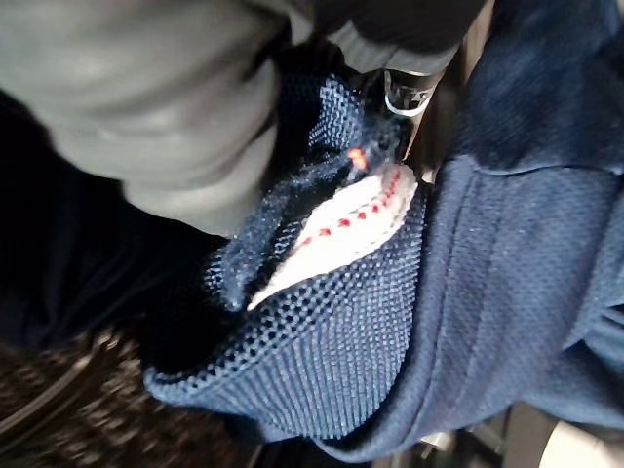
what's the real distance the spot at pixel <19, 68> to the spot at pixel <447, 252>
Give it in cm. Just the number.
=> 8.1
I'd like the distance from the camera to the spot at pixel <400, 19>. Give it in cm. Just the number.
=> 7.0
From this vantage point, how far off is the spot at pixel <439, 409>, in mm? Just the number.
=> 71
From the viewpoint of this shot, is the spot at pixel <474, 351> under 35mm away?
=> No.
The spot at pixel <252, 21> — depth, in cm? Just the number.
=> 5.3
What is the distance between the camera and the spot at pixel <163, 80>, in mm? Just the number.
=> 51
